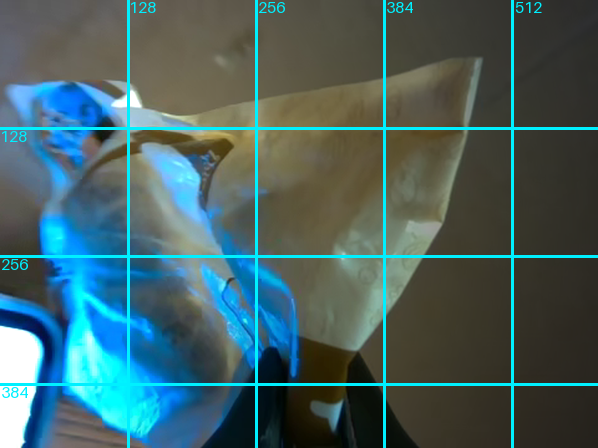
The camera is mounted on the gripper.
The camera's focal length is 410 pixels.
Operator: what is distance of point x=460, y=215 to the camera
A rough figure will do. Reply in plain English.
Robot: Depth: 236 millimetres.
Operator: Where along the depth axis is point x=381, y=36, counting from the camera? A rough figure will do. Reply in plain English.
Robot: 175 millimetres or so.
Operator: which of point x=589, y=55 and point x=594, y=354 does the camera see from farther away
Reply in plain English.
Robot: Point x=594, y=354 is farther.
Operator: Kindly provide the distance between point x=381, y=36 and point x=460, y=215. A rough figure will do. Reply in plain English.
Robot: Straight line: 116 millimetres.
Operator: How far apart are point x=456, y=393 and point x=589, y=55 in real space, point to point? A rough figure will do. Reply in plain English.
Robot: Roughly 281 millimetres in a straight line.
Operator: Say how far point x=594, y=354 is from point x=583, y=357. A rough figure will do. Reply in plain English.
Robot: The distance is about 11 millimetres.
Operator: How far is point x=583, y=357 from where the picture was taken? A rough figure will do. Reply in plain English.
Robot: Close to 346 millimetres.
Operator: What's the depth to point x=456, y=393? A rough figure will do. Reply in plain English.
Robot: The camera is 348 millimetres from point x=456, y=393.
